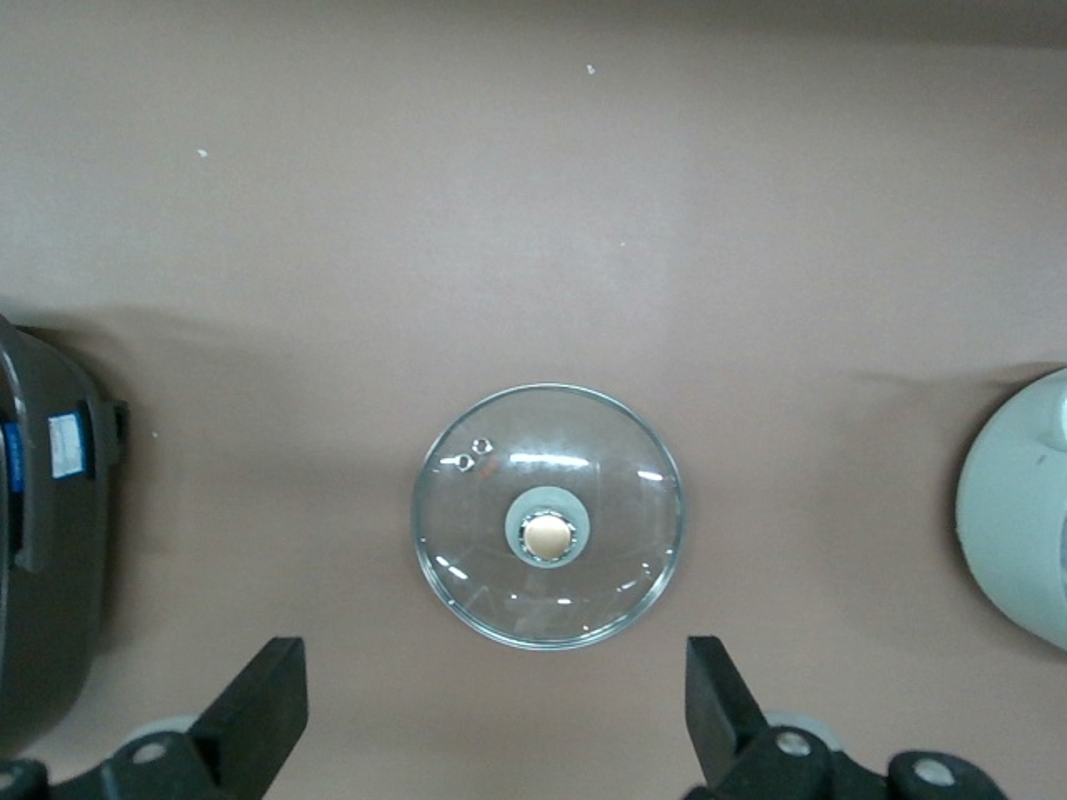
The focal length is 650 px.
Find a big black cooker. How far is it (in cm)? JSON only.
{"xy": [50, 550], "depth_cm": 45.8}
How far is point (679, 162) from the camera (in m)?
0.546
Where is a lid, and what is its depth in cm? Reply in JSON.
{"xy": [551, 519], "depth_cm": 53.5}
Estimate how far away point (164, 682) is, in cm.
58.2
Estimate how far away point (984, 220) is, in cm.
55.2
